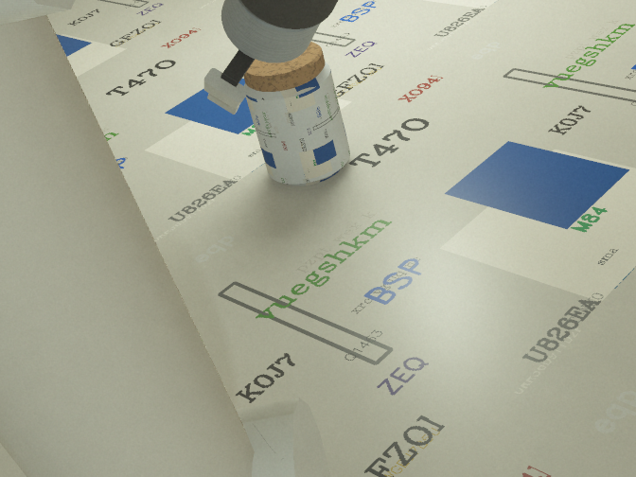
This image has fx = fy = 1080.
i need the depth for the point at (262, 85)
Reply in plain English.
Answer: 89.9 centimetres, roughly.
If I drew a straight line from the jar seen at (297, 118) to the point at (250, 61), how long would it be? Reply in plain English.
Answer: Looks like 24.5 centimetres.
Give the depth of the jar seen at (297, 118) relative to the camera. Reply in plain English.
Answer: That's 90.8 centimetres.
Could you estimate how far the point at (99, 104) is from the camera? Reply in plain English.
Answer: 119.8 centimetres or so.
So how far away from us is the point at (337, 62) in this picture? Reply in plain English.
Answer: 114.9 centimetres or so.
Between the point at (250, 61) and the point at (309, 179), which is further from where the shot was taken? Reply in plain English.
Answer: That would be the point at (309, 179).
